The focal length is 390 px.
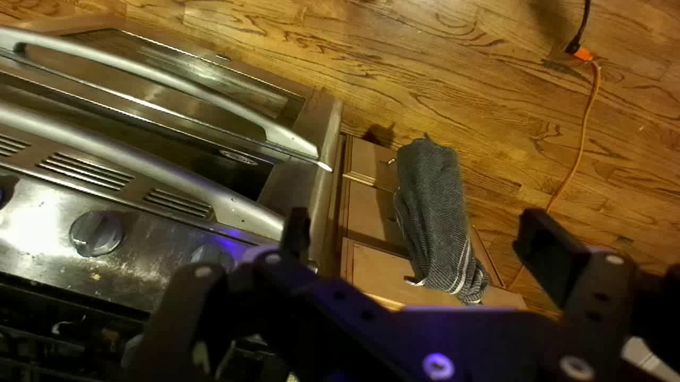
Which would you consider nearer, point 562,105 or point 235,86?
point 235,86

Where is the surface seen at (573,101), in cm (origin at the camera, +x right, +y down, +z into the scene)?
(72.7, -28.6, 122.9)

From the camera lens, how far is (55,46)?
723 millimetres

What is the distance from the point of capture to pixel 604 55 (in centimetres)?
116.2

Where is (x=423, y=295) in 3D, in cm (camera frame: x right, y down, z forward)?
(11.8, 15.1, 57.0)

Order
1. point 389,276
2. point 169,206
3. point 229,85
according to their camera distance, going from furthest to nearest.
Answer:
1. point 229,85
2. point 389,276
3. point 169,206

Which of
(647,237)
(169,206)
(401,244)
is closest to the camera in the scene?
(169,206)

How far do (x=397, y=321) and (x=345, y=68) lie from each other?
1214 millimetres

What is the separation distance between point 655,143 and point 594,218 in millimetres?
311

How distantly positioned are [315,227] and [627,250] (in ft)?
4.682

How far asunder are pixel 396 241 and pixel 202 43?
35.11 inches

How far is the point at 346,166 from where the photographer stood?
0.972m

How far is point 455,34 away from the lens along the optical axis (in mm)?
1162

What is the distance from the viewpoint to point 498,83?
1218mm

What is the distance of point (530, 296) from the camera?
1591 mm

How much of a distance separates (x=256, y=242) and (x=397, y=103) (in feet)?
2.972

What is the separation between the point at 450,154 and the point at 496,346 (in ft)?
2.562

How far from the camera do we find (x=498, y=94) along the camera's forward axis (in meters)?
1.233

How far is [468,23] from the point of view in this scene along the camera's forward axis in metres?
1.144

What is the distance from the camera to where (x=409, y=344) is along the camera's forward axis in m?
0.074

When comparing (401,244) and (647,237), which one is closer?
(401,244)

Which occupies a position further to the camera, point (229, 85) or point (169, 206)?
point (229, 85)

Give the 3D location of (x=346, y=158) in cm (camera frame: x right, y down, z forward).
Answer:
(1.0, -8.8, 101.9)
